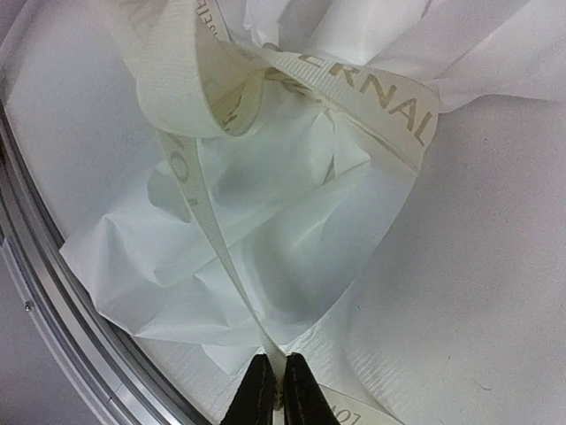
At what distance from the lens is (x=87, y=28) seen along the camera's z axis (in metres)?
0.228

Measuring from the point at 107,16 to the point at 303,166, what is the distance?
0.270 m

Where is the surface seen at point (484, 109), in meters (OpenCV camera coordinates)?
(0.112, -0.056, 0.132)

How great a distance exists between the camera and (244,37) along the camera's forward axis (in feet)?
0.564

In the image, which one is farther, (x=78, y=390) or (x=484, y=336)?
(x=78, y=390)

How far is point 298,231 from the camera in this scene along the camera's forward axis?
100 millimetres

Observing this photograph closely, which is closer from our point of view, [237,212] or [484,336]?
[237,212]

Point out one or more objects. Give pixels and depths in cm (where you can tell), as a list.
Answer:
- thin ribbon strand (220, 250)
- crumpled paper (301, 257): 10.0 cm

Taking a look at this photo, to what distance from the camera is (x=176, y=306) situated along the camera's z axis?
0.109m

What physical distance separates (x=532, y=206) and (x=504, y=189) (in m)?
0.021

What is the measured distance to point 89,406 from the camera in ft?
0.653

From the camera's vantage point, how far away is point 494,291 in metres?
0.130

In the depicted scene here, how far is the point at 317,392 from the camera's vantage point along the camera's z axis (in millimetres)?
69

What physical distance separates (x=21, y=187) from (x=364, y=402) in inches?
13.93

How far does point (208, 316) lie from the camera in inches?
4.19

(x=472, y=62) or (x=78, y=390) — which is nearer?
(x=472, y=62)

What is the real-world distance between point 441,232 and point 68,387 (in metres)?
0.326

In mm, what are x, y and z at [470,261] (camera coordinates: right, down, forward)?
(100, 25, 135)
